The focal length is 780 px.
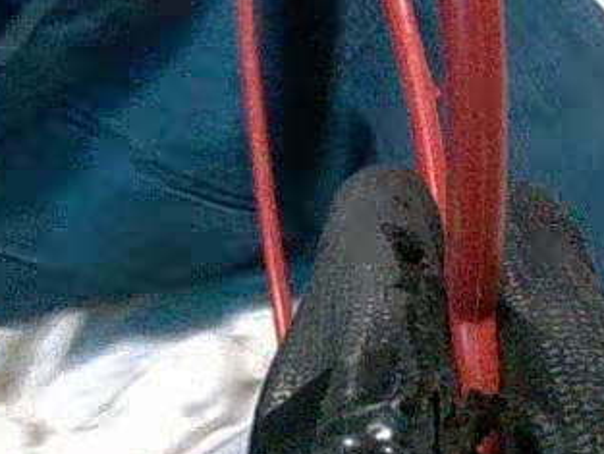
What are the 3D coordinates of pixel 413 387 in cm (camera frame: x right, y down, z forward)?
(0.9, 1.2, 6.0)

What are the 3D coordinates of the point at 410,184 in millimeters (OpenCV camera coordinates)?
(12, -4, 83)

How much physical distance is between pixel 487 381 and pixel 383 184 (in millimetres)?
25

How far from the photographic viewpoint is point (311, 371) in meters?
0.065

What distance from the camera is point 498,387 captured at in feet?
0.214

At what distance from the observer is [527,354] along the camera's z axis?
6.4 centimetres

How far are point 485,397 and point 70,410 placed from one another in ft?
1.064

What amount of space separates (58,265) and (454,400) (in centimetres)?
24.5

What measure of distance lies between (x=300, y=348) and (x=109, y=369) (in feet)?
1.017

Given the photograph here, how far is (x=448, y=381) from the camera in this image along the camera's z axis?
63 millimetres

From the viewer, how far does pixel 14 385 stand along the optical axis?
383mm

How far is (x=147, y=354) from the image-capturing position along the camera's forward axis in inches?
14.05

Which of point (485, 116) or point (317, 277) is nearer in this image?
point (485, 116)

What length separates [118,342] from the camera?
14.34 inches

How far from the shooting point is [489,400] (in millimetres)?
64

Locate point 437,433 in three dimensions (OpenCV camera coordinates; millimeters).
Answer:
(10, 15, 60)

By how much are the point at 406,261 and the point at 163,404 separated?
294 millimetres

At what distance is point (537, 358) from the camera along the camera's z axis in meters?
0.063
